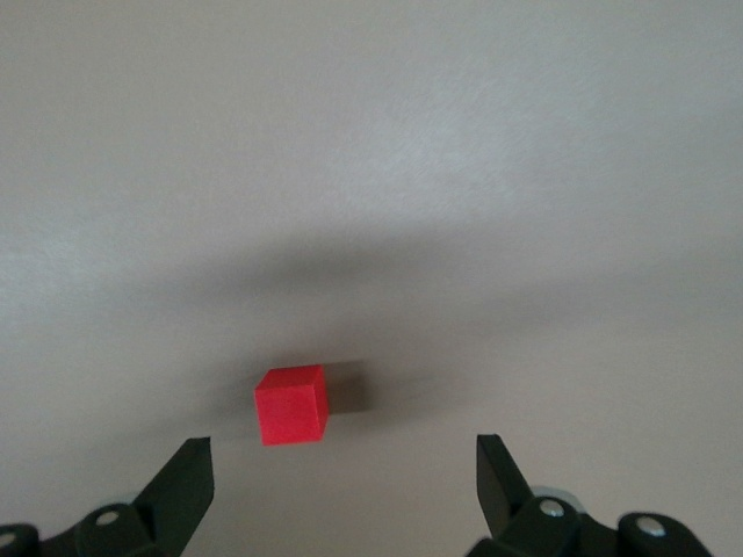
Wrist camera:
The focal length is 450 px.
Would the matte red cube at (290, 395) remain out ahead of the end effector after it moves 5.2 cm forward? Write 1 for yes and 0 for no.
1
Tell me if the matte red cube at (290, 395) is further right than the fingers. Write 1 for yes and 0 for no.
0
